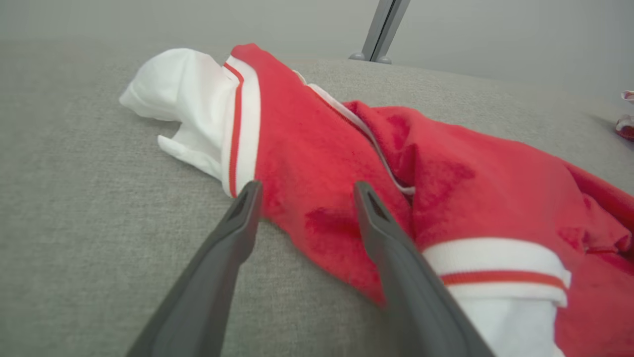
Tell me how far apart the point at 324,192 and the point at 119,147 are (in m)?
0.134

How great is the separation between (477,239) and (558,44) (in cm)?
84.7

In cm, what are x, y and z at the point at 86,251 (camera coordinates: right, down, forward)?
(-10.8, 3.8, 10.9)

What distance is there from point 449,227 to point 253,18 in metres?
0.554

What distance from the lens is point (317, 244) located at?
0.116 metres

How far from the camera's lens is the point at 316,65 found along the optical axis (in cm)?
27.0

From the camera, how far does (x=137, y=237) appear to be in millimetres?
118

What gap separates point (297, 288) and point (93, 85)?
8.62 inches

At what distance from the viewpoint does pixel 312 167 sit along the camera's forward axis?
0.389ft

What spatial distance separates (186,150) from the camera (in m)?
0.136

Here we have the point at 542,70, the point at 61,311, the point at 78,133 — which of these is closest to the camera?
the point at 61,311

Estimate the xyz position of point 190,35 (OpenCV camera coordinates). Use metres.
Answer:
(-0.265, -0.287, 0.502)

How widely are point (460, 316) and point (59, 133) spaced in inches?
8.94

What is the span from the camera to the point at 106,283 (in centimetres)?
10.3

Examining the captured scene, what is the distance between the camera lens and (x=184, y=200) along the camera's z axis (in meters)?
0.134

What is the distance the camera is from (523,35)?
1.877 ft

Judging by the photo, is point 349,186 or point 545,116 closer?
point 349,186

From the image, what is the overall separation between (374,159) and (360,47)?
1.758 ft

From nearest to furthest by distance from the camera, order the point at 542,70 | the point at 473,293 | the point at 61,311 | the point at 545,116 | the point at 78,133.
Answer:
the point at 473,293, the point at 61,311, the point at 78,133, the point at 545,116, the point at 542,70

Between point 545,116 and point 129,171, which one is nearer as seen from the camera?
point 129,171

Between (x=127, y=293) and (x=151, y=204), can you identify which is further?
(x=151, y=204)

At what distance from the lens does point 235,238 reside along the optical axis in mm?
75

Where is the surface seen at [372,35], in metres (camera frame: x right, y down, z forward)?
(0.128, -0.311, 0.550)
